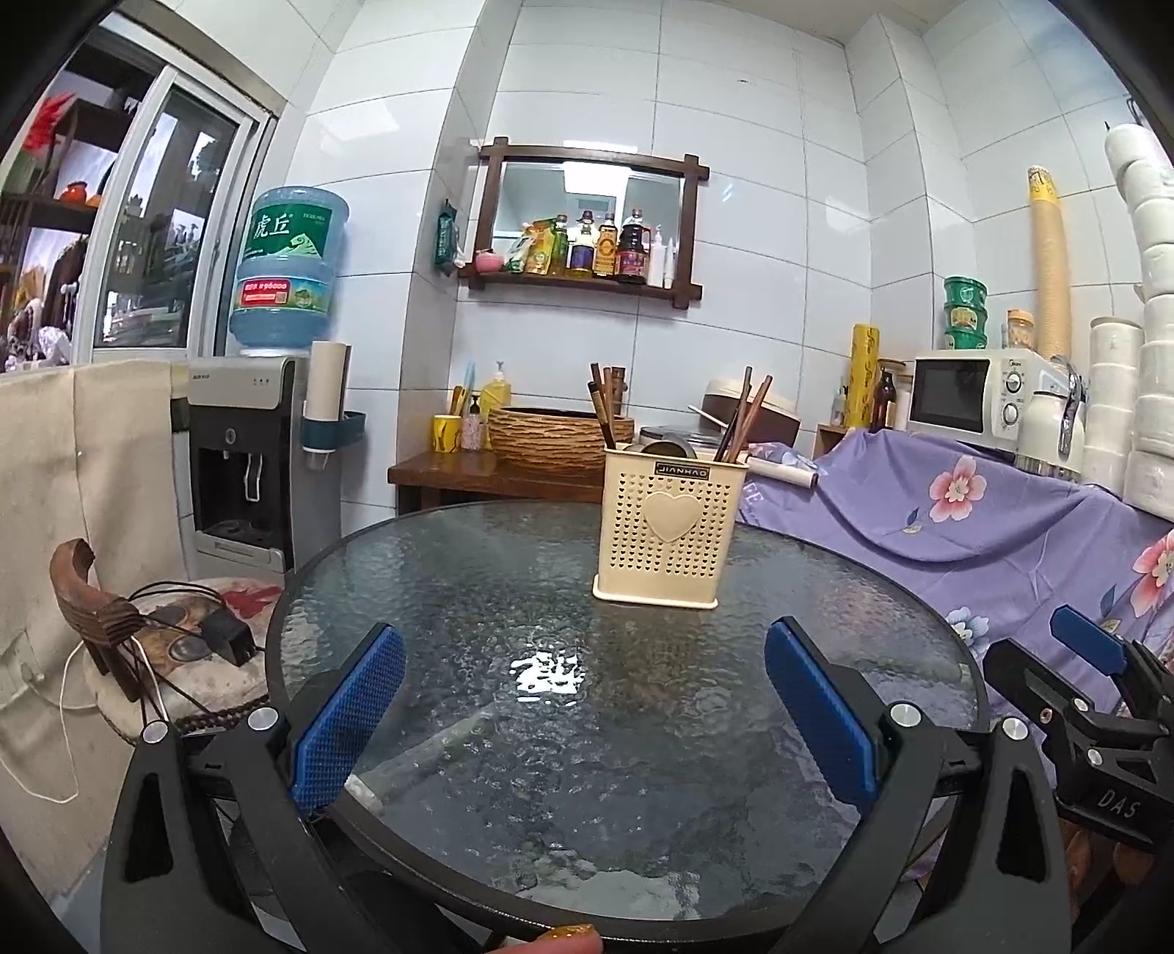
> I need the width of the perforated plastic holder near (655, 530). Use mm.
130 mm
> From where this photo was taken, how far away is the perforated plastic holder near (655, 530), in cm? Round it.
43 cm
